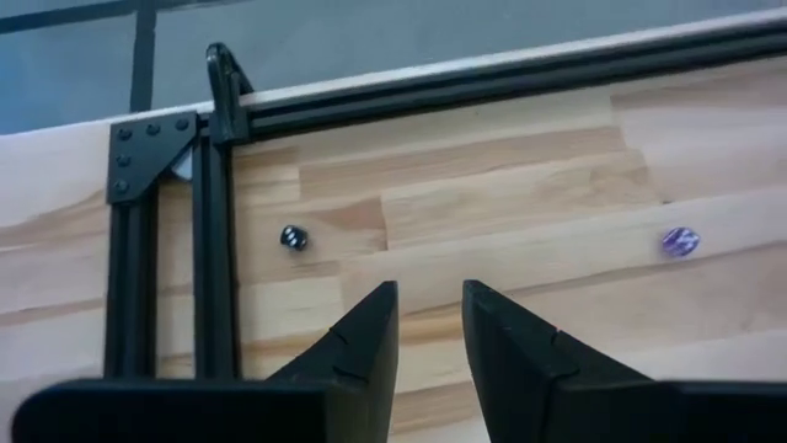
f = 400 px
Counting pixel columns from the left edge, does the black rail at pixel 492,80 sit in a higher-numbered column than the dark bead at pixel 293,236?
=> yes
The arm sets a ruler down so it separates the black rail at pixel 492,80 from the dark bead at pixel 293,236. Which side of the ruler is the black rail at pixel 492,80 on in the image, left or right?
=> right
